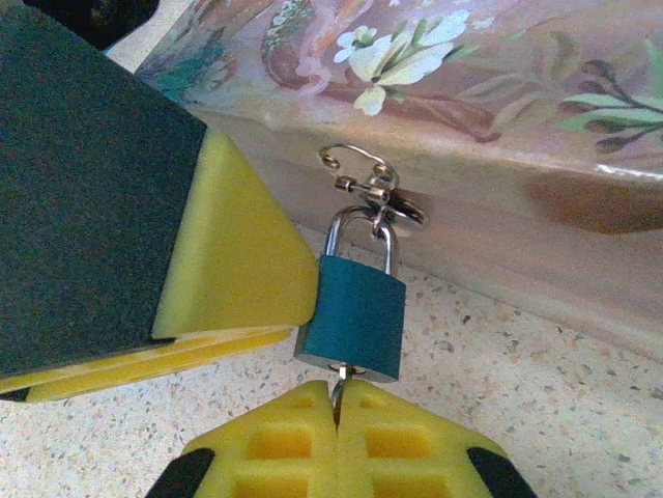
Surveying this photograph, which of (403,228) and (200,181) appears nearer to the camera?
(200,181)

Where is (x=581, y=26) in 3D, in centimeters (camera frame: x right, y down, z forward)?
(4.5, -4.1, 7.3)

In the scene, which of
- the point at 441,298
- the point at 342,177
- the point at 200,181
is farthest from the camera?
the point at 441,298

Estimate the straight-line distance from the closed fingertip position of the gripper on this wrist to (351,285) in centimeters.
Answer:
2.7

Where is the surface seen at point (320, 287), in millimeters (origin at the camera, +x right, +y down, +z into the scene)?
(-3, 8, 95)

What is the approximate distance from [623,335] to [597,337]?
1.1cm

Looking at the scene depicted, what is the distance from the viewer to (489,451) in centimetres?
6.2

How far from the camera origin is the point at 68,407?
223 mm

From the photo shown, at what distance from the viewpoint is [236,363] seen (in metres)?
0.18

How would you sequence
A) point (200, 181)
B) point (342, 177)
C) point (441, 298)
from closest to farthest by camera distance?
point (200, 181), point (342, 177), point (441, 298)

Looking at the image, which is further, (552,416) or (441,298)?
(441,298)

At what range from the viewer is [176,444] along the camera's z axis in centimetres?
17.8

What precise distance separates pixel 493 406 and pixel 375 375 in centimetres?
5.8

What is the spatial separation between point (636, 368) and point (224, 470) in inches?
4.62

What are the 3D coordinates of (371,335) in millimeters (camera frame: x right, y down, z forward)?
(9, 18, 91)

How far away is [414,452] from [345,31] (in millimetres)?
103

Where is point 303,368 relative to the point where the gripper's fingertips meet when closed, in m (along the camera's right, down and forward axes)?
(-0.014, 0.012, 0.072)

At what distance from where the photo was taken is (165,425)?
0.608ft

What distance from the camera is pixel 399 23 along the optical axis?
0.326 feet

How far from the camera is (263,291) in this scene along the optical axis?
0.232ft

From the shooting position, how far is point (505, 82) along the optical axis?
0.246 feet

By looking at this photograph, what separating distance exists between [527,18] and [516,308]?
9.1 cm

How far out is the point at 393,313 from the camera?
3.79 inches

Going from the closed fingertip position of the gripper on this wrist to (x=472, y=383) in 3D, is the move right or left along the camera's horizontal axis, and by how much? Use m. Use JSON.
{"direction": "right", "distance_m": 0.045}

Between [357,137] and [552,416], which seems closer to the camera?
[357,137]

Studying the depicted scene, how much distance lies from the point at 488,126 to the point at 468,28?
0.03 metres

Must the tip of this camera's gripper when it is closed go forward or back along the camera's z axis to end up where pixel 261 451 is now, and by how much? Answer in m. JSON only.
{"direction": "back", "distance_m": 0.022}
